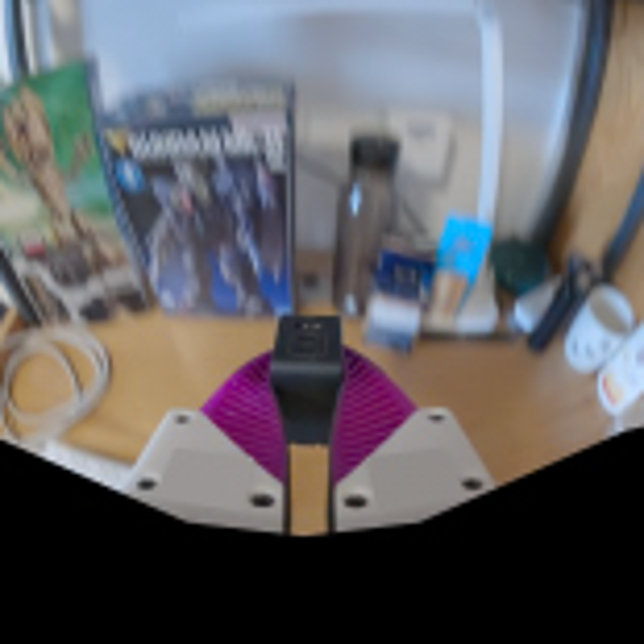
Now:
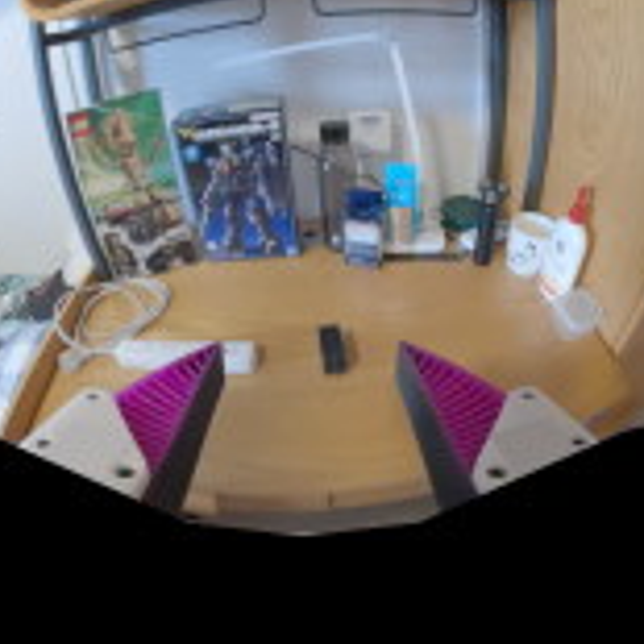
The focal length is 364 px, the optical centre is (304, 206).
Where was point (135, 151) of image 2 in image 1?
[48, 162]
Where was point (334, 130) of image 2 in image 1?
[375, 155]
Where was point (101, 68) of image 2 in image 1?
[29, 21]
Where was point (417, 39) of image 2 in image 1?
[499, 19]
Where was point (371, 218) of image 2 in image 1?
[413, 295]
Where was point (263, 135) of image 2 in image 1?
[253, 155]
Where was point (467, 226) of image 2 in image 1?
[522, 290]
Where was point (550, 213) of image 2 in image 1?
[629, 296]
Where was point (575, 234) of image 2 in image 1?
out of view
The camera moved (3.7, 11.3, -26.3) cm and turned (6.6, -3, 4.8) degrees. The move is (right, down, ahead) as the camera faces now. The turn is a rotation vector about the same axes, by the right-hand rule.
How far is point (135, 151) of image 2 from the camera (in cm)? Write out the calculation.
In image 1: (48, 162)
Lens distortion: too large to triangulate
Estimated depth ≈ 62.1 cm
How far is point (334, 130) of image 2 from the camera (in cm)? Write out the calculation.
In image 1: (375, 155)
Lens distortion: small
Without the rotation = (375, 155) rotated by (-6.6, 3, -4.8) degrees = (391, 190)
Parallax in y = 190 - 130 = 60 px
Pixels from centre = 190 - 206 = -16 px
Depth = (focal length · move down - pixels from centre · move ahead) / parallax = (364 · 11.3 - (-16) · (-26.3)) / 60 = (4113.2 - 420.8) / 60 = 3692.4 / 60 = 61.5 cm
